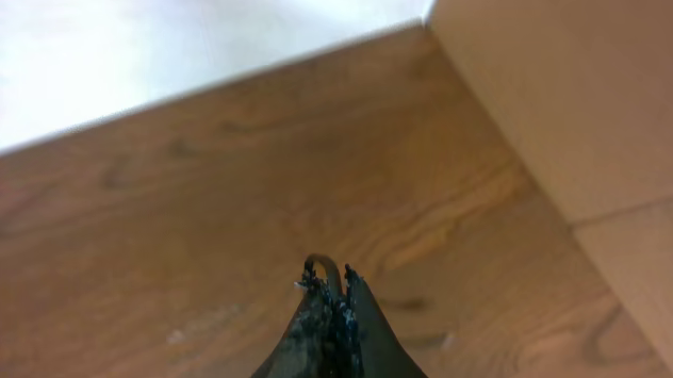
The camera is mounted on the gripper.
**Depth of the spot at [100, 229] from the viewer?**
42.8 centimeters from the camera.

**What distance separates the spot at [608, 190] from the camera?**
Roughly 41.3 centimeters.

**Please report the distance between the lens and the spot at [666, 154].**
It's about 34.2 centimeters away.

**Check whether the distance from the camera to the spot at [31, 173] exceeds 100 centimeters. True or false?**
false

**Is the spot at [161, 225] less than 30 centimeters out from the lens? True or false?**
false

